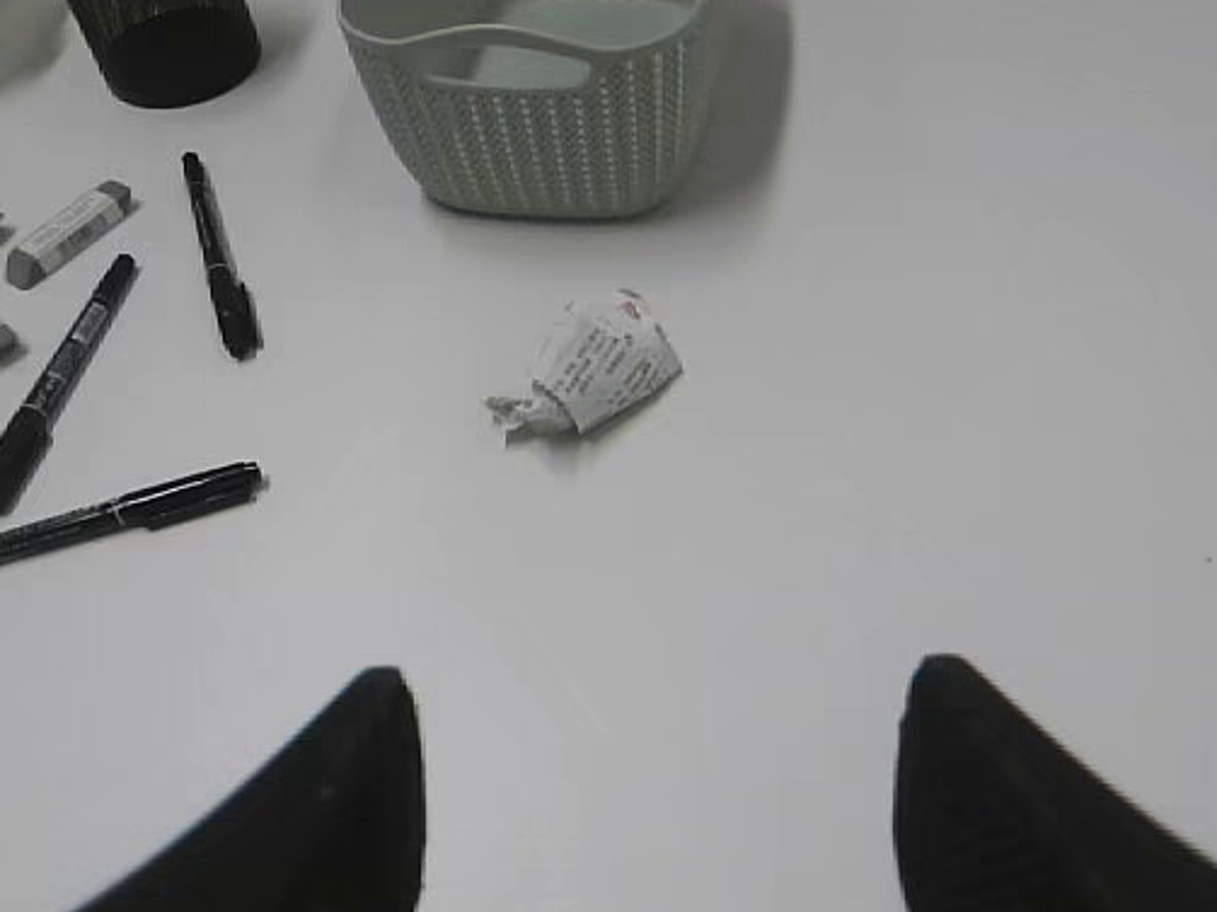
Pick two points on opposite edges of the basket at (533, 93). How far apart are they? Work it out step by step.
Actual span ≈ 13.6 cm
Edge pixels: (368, 94), (710, 94)
Apparent span = 710 - 368 = 342 px
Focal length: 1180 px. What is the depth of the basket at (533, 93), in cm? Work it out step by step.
Depth = focal length · actual span / apparent span = 1180 · 13.6 / 342 = 46.9 cm
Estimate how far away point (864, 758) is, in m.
0.354
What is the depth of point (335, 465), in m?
0.436
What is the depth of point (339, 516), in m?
0.422
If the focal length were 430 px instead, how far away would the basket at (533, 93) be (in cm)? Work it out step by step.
Depth = focal length · actual span / apparent span = 430 · 13.6 / 342 = 17.1 cm
